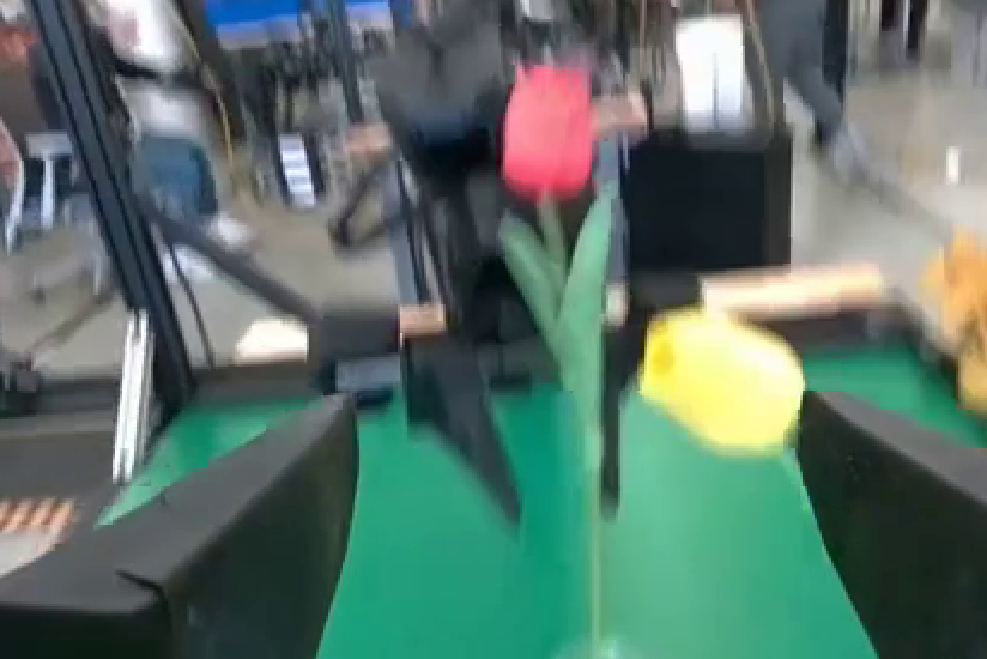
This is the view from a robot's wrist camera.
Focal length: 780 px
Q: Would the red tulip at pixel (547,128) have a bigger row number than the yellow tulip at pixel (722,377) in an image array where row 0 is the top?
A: no
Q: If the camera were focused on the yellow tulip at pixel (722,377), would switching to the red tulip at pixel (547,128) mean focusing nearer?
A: no
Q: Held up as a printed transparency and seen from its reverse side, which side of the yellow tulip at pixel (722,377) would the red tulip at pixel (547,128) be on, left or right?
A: right
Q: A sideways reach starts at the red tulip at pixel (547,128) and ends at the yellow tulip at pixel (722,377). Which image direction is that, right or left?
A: right
